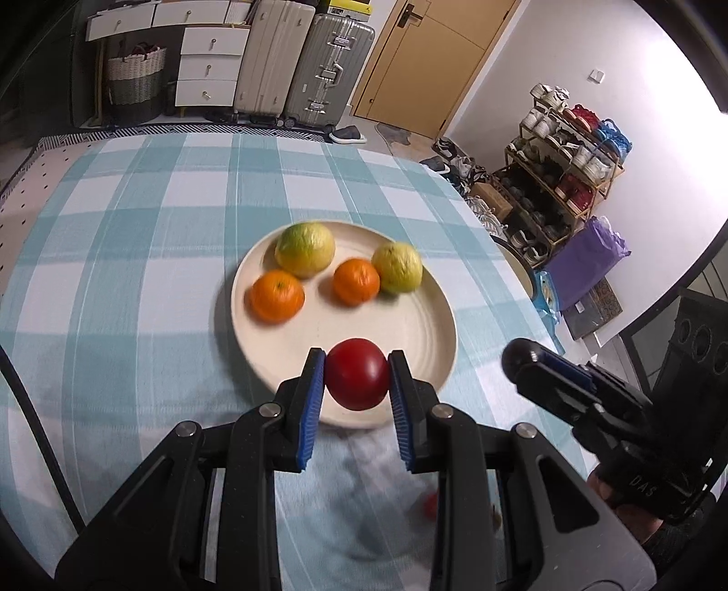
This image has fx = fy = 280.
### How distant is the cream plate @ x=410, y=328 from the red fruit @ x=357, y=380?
18.8 centimeters

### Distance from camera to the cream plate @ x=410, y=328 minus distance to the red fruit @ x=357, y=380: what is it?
17.9 centimeters

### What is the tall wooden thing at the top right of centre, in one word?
Door

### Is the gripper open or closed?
Closed around an object

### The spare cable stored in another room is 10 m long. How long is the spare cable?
10 m

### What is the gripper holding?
It is holding a shiny, round, dark red object that looks like a fruit or vegetable.

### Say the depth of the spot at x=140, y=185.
27.7 centimeters

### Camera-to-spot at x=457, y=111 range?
230.6 centimeters

